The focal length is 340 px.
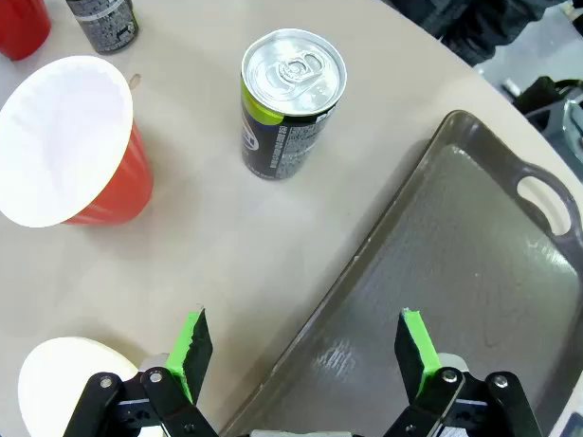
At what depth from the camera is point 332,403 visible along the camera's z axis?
23.6 centimetres

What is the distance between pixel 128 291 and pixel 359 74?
0.881 ft

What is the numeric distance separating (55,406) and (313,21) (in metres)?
0.398

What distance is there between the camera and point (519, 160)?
10.27 inches

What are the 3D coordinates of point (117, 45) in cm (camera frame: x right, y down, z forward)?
(-16.1, -15.9, 26.1)

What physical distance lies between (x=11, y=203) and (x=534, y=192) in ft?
1.360

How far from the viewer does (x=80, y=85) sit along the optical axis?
15.4 centimetres

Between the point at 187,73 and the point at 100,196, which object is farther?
the point at 187,73

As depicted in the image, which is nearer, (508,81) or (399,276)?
(399,276)

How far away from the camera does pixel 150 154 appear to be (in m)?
0.258

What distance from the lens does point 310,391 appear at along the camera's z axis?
0.237 metres

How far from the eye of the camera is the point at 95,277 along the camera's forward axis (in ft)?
0.777

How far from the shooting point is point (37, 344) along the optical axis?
219 millimetres

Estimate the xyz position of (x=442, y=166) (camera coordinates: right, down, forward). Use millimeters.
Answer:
(132, -46, 279)

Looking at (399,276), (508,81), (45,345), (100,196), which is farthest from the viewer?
(508,81)

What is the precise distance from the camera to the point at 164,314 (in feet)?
0.783

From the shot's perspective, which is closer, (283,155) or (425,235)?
(283,155)

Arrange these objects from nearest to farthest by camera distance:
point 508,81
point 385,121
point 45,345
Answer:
point 45,345 → point 385,121 → point 508,81

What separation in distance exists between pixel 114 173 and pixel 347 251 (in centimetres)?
17.7

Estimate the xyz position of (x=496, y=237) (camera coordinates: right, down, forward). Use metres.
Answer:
(0.184, 0.017, 0.271)

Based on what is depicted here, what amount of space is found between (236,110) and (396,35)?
7.19 inches

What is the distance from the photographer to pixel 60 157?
0.148 m

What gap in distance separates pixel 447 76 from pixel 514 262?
0.632 feet
